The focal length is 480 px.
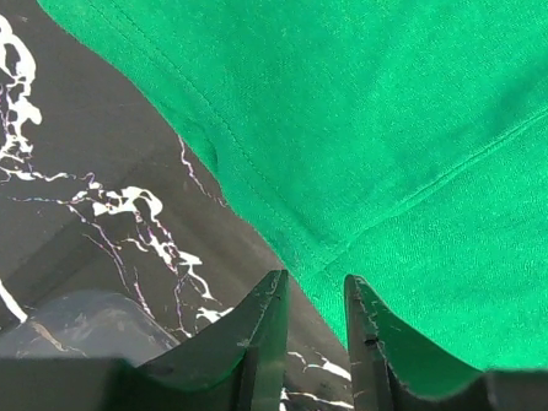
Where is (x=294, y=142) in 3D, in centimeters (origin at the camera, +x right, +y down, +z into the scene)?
(0.8, -2.3, 18.0)

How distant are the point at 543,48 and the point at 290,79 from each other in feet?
0.28

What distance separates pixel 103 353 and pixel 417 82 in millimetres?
182

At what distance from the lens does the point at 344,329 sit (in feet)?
0.68

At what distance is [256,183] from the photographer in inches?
7.43

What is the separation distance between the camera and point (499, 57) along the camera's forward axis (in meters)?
0.15

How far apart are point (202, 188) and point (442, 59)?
0.10 m

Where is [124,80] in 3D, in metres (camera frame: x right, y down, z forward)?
(-0.054, -0.046, 0.184)

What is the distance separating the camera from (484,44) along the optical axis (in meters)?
0.15

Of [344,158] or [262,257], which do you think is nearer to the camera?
[344,158]

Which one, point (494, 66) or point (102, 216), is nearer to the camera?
point (494, 66)

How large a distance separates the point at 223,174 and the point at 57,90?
0.07 m

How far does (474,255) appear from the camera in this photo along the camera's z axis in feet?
0.60

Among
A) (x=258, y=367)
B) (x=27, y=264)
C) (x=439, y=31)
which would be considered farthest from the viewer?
(x=27, y=264)

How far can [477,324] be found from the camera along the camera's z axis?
0.20 m

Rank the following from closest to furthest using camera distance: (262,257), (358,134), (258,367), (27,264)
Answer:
(258,367) < (358,134) < (262,257) < (27,264)

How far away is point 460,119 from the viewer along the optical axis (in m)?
0.16

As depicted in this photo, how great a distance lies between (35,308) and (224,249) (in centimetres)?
10.7

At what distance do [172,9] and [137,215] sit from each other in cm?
8.4

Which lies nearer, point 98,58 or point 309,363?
point 98,58

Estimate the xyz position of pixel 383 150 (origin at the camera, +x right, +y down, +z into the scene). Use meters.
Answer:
(0.040, -0.020, 0.173)

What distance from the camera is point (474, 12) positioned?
0.15m

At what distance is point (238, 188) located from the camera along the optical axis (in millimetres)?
190
